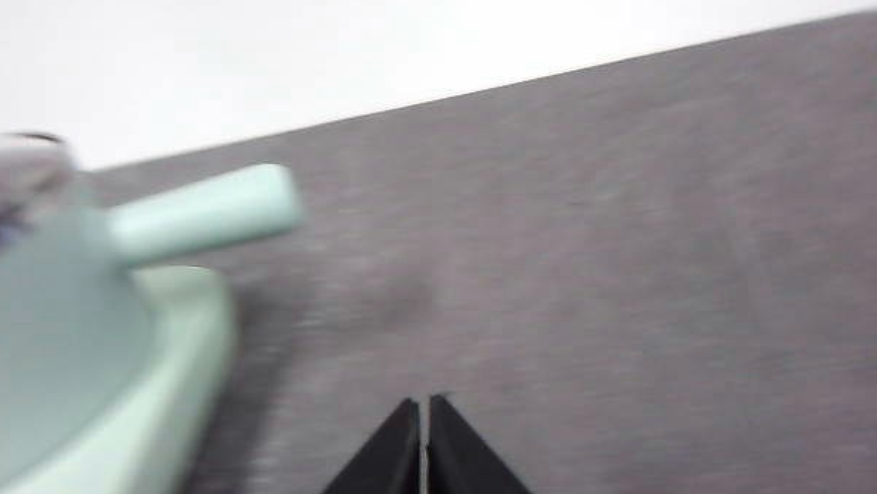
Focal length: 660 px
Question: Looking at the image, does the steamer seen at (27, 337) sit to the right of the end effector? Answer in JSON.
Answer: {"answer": false}

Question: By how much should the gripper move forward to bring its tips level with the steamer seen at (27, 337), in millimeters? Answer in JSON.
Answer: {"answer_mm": 113}

